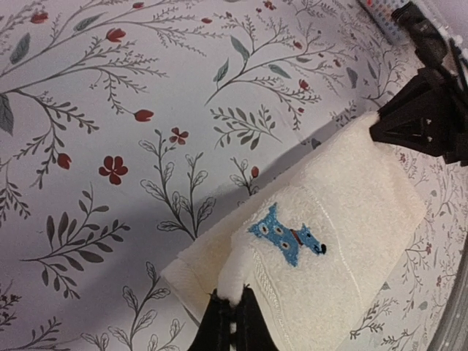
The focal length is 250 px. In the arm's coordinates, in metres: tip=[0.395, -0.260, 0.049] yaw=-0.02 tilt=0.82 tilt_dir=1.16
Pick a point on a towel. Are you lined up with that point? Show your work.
Towel: pixel (316, 243)
Spot straight below the gripper: (207, 285)
Error right in the image ≈ 0.073 m
Error up in the image ≈ 0.022 m
Image right, in the arm's axes = (cos(yaw), sin(yaw)) = (cos(-0.02), sin(-0.02)) = (1.000, -0.020)
Image up, in the arm's axes = (-sin(yaw), cos(yaw)) = (0.020, 1.000)
Move = error right × image right + error up × image up = 0.073 × (1.000, -0.020) + 0.022 × (0.020, 1.000) = (0.073, 0.021) m
Goal = tip + move = (0.395, -0.260) + (0.073, 0.021) = (0.468, -0.239) m
Distance to move = √(0.073² + 0.021²) = 0.076 m
Lined up (within 0.02 m)? 0.076 ≥ 0.02, so no
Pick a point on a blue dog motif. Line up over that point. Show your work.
Blue dog motif: pixel (287, 239)
Spot straight below the gripper: (207, 285)
Error right in the image ≈ 0.047 m
Error up in the image ≈ 0.026 m
Image right, in the arm's axes = (cos(yaw), sin(yaw)) = (cos(-0.02), sin(-0.02)) = (1.000, -0.020)
Image up, in the arm's axes = (-sin(yaw), cos(yaw)) = (0.020, 1.000)
Move = error right × image right + error up × image up = 0.047 × (1.000, -0.020) + 0.026 × (0.020, 1.000) = (0.048, 0.025) m
Goal = tip + move = (0.395, -0.260) + (0.048, 0.025) = (0.443, -0.235) m
Distance to move = √(0.048² + 0.025²) = 0.054 m
Lined up before moving (within 0.02 m)? 0.054 ≥ 0.02, so no
